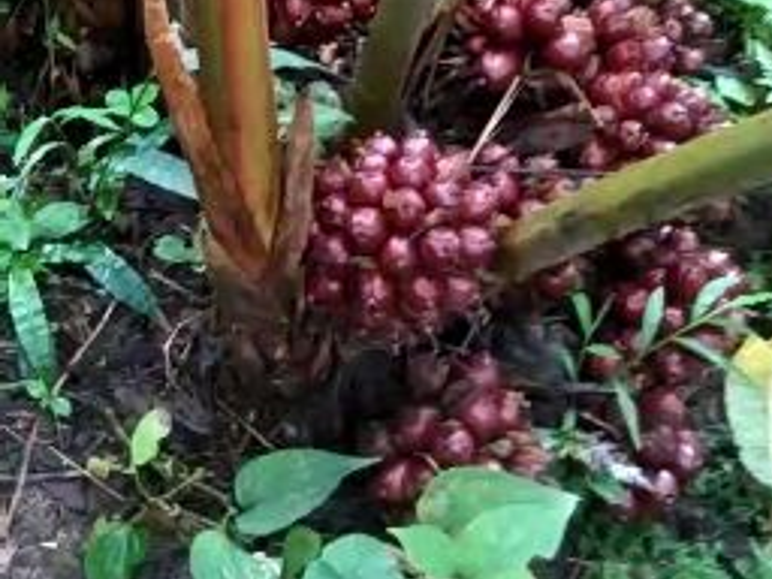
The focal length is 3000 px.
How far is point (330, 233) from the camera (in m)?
1.733
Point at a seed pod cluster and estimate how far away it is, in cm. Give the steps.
Location: (661, 357)
Edge pixels: (652, 517), (667, 227)
Span in pixels = √((667 − 652)² + (517 − 227)²) = 290 px
Real span ≈ 18.0 cm
Distance from the camera = focal length × real span / span in pixels = 3000 × 18.0 / 290 = 186.2 cm
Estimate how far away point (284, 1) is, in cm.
188.6
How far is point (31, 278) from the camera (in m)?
1.850
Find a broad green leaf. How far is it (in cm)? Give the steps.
Location: (487, 496)
Edge pixels: (420, 499), (577, 499)
Span in pixels = 577 − 420 = 157 px
Real span ≈ 8.8 cm
Distance from the camera = focal length × real span / span in pixels = 3000 × 8.8 / 157 = 168.2 cm
